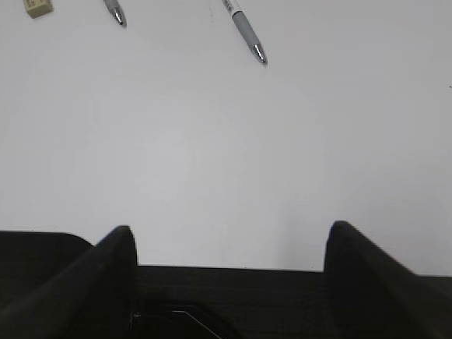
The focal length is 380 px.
1. How far must the end effector move forward until its tips are level with the pen at column 242, row 22? Give it in inches. Roughly is fine. Answer in JSON.
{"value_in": 11}
2. In this picture, the pen at column 242, row 22 is left of the gripper or right? Answer in JSON.
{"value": "right"}
3. how much up/down does the arm need to go, in the gripper frame, to face the pen at column 242, row 22 straight on
Give it in inches. Roughly is fine. Answer in JSON. Count down as positive.
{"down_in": -2}
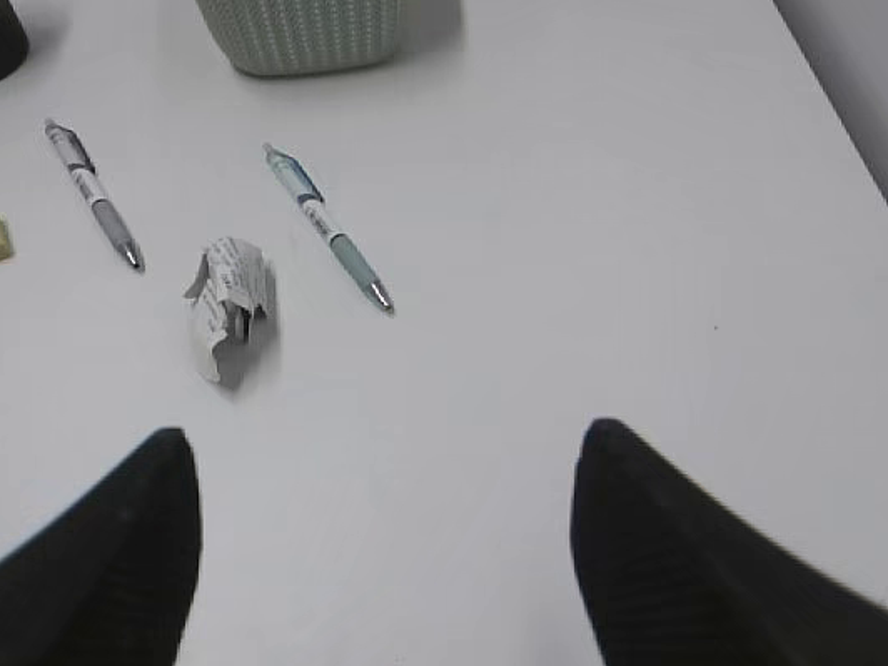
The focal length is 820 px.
4. How far must the end effector move forward until its tips are level with the pen at column 284, row 166? Give it in inches. Roughly is fine. Answer in JSON.
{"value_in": 15}
5. In this picture, the basket at column 291, row 10 is left of the gripper or right? Answer in JSON.
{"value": "left"}
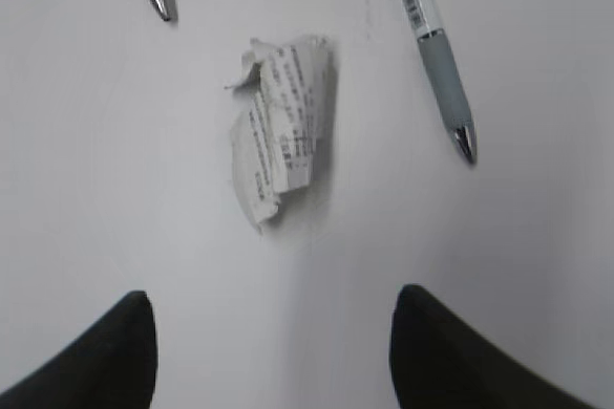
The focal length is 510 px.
6. How far must the end effector move forward until its tips are level with the pen at column 430, row 52? Give it in inches. Roughly is fine. Answer in JSON.
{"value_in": 5}
7. In this picture, the pen at column 430, row 52 is left of the gripper or right? Answer in JSON.
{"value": "right"}
